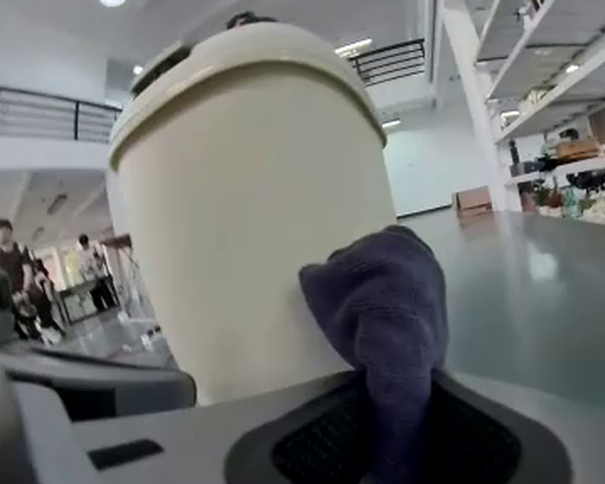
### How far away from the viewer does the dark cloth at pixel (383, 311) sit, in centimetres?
Its depth is about 8.9 cm.

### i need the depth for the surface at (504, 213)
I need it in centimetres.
The camera is 177.7 cm from the surface at (504, 213).

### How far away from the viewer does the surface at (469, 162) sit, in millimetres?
Somewhere near 4716 mm.

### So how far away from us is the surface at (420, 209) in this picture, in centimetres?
The camera is 532.4 cm from the surface at (420, 209).

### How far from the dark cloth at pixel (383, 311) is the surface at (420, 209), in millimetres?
5895 mm or so.

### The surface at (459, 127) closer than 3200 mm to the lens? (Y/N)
N

